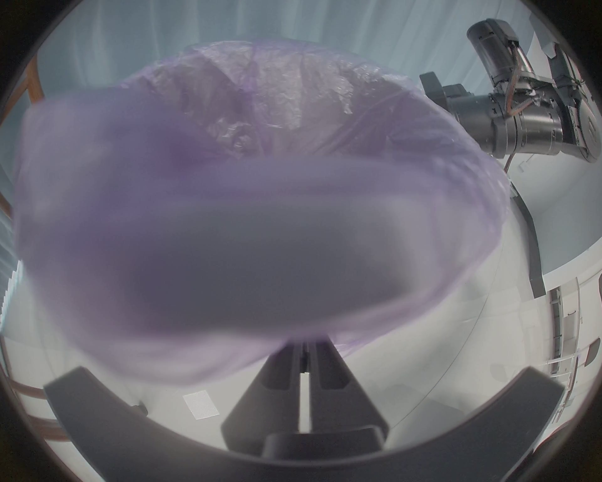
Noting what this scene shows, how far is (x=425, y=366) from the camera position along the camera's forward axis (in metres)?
0.196

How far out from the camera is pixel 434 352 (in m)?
0.207

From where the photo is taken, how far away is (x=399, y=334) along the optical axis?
22.1 centimetres

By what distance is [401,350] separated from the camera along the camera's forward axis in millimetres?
210
